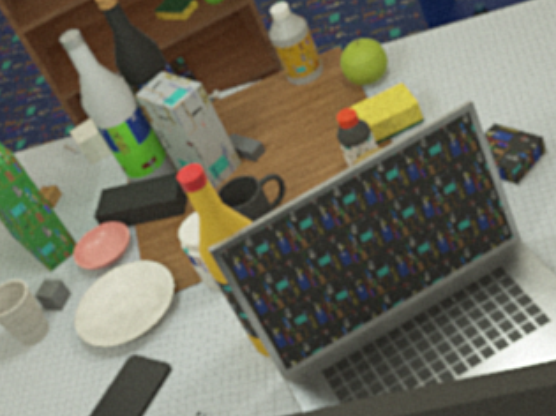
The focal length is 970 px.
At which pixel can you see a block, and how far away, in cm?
(53,295), 145.9 cm

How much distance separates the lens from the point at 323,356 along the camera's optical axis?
1218 mm

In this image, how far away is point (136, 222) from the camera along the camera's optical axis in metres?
1.552

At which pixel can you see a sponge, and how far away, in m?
(390,113), 1.465 m

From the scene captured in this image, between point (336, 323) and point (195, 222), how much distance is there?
27.0 cm

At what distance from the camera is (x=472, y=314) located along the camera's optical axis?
1.182 meters

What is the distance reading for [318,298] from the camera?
3.874 feet

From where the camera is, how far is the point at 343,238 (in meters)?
1.155

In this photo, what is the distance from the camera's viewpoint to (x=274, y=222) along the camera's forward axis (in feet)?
3.659

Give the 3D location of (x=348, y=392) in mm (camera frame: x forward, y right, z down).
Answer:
(1165, 85, 222)

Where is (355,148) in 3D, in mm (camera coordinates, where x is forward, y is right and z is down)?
(1409, 113, -86)

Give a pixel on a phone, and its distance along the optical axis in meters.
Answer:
(120, 408), 1.281 meters

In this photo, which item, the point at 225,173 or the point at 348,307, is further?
the point at 225,173

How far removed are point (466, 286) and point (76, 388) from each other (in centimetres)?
55.6

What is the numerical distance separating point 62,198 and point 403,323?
73.3 centimetres

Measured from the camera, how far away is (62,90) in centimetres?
260.4

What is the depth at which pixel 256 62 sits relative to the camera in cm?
278.9

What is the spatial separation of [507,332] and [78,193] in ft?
2.746
